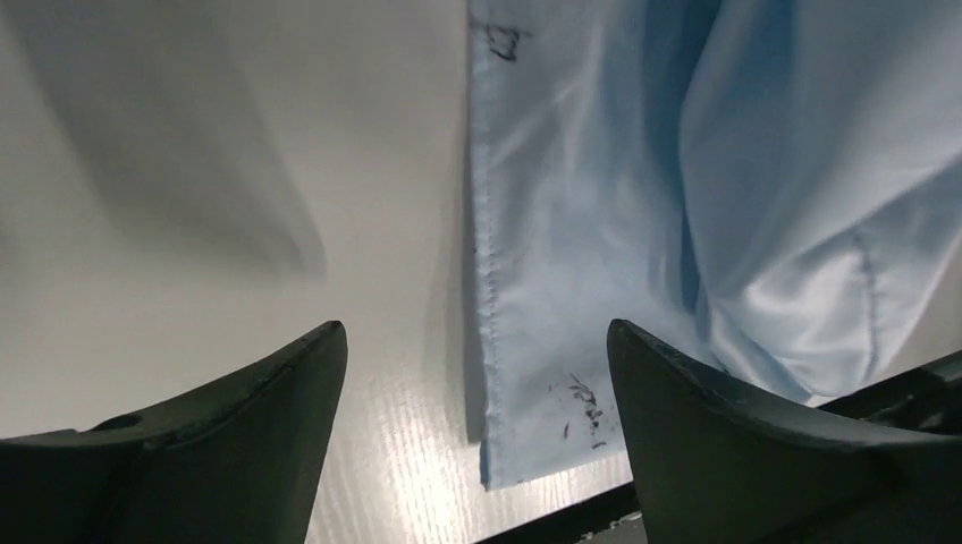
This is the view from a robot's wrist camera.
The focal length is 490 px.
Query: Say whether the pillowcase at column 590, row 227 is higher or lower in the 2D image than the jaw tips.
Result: higher
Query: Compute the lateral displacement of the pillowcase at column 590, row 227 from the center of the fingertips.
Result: right 4.2 cm
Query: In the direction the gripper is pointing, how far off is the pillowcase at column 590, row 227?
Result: approximately 4.6 cm
